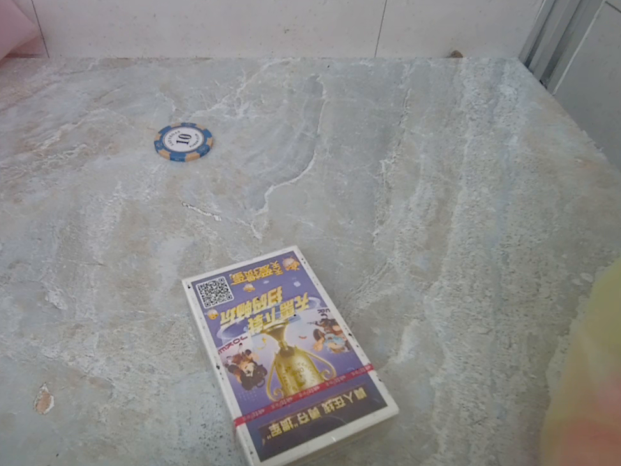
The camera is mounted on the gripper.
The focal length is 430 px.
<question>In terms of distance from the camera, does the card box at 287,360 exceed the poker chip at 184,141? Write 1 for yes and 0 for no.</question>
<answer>0</answer>
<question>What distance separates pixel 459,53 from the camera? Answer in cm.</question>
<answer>Looks like 44.6 cm.</answer>
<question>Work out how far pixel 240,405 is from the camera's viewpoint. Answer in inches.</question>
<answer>Roughly 6.2 in.</answer>
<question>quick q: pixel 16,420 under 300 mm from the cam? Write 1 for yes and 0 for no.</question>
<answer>1</answer>
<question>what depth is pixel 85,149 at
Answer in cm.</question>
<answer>28.8 cm, roughly.</answer>
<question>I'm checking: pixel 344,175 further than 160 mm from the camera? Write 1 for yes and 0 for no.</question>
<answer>1</answer>
